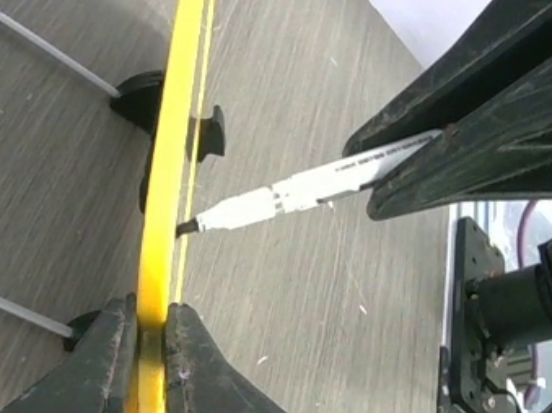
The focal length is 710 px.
closest to lens, the point at (54, 69) or the point at (25, 345)	The point at (25, 345).
the point at (54, 69) → the point at (442, 202) length	240 millimetres.
the point at (256, 382) distance from viewpoint	400 millimetres.
3D dist the point at (419, 4) to the point at (243, 369)	507 millimetres.
far object the point at (419, 4) vs the point at (243, 369)	The point at (419, 4).
the point at (442, 202) camera distance	210 millimetres.
lens-to-point at (398, 257) distance	584 millimetres.
